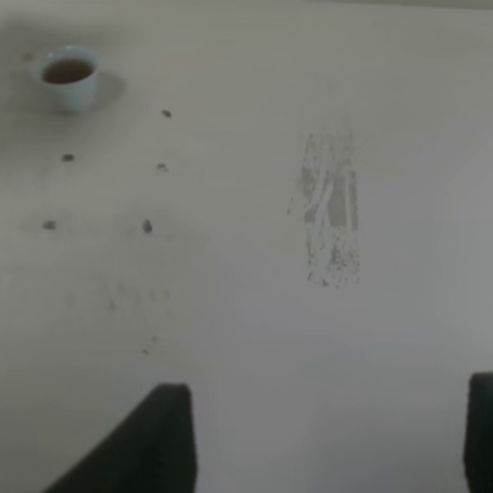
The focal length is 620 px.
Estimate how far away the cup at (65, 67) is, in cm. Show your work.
Real size ≈ 5.7 cm
Opposite edges: (60, 109), (68, 45)
Size in pixels = √((68 - 60)² + (109 - 45)²) = 64 px
Depth = focal length · real size / size in pixels = 620 · 5.7 / 64 = 55.2 cm
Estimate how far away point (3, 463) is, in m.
0.348
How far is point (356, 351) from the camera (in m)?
0.412
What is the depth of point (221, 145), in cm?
53.7
